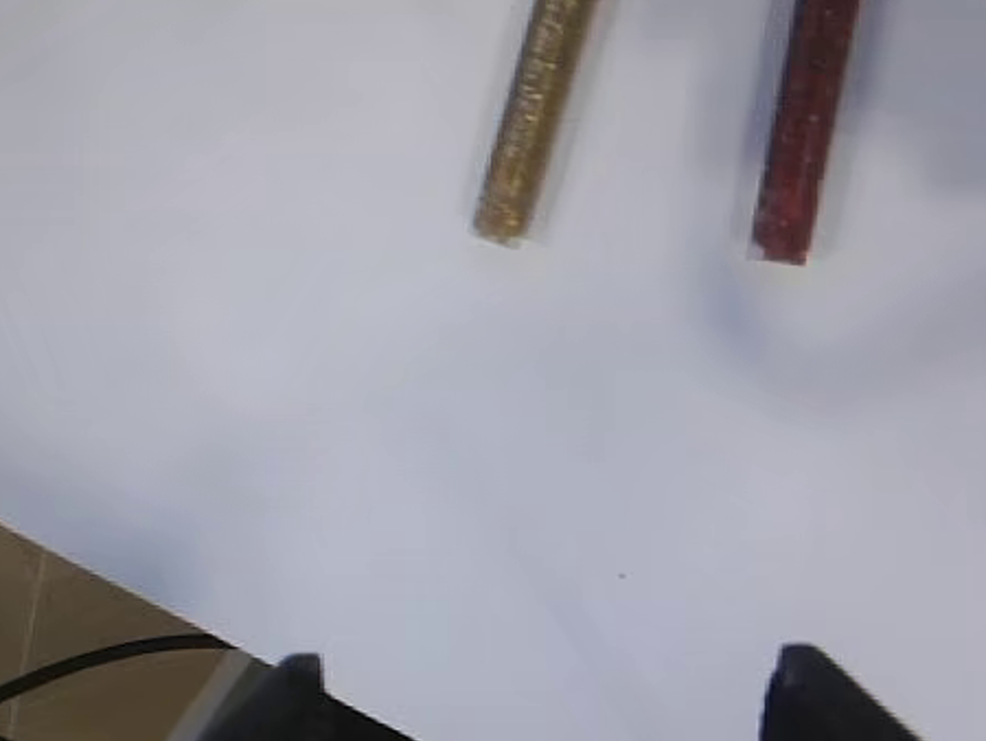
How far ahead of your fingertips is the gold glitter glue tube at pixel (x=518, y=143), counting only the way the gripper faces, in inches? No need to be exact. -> 7 inches
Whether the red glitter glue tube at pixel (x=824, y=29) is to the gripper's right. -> yes
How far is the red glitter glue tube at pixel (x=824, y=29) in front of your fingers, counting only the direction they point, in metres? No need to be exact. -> 0.16 metres
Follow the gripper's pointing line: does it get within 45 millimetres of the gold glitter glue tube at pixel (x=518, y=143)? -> yes
